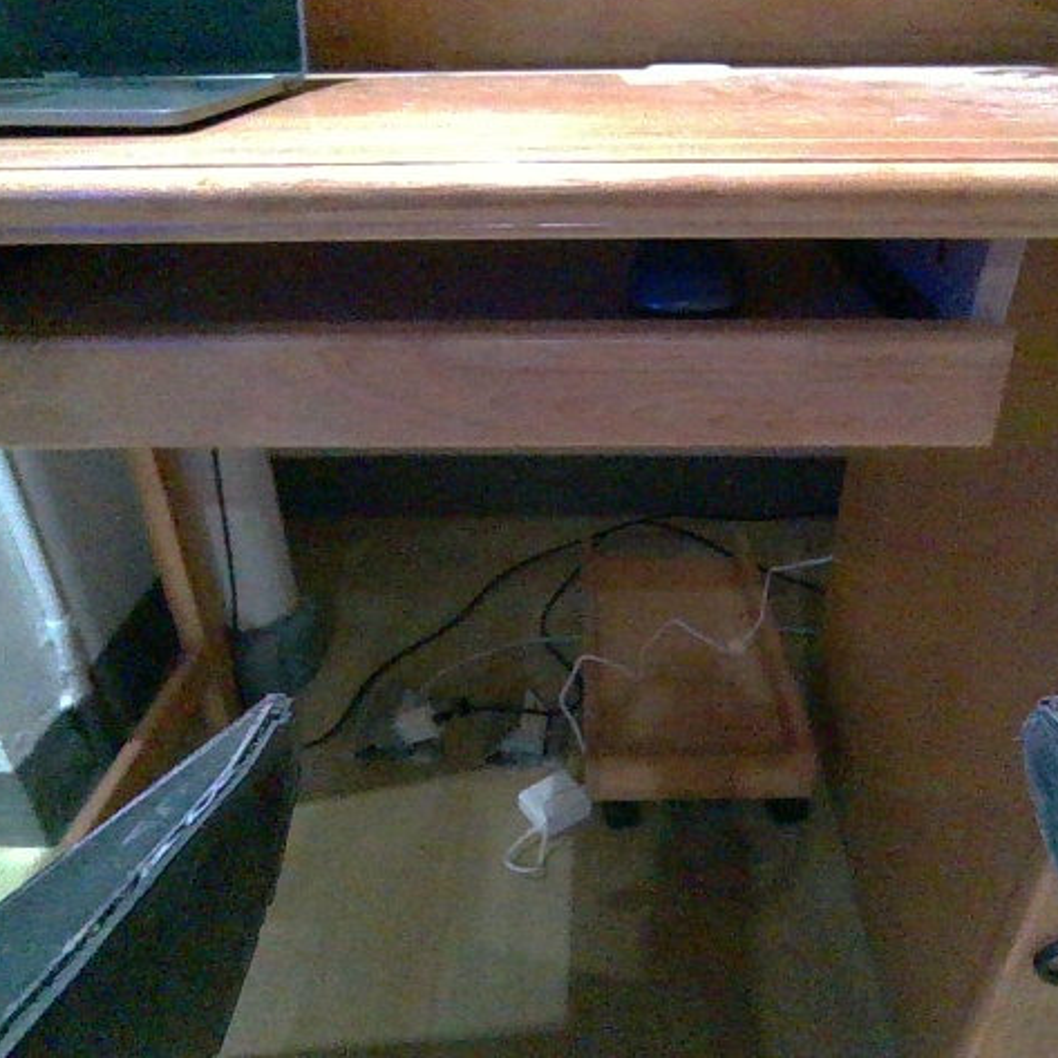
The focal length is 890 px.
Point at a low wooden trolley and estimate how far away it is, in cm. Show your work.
Location: (683, 678)
Endpoints: (579, 666), (789, 663)
Apparent size = sqrt((789 - 579)**2 + (666 - 663)**2) = 210 px
Real size ~ 24.6 cm
Distance = focal length * real size / apparent size = 890 * 24.6 / 210 = 104.3 cm
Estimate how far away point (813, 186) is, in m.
0.299
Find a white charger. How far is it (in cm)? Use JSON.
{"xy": [555, 801], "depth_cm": 98.5}
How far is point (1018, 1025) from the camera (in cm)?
59.8
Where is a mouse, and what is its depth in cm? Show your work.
Location: (687, 276)
Endpoints: (629, 279), (737, 279)
Apparent size = 737 - 629 = 108 px
Real size ~ 4.4 cm
Distance = focal length * real size / apparent size = 890 * 4.4 / 108 = 36.3 cm
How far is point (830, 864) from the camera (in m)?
0.937
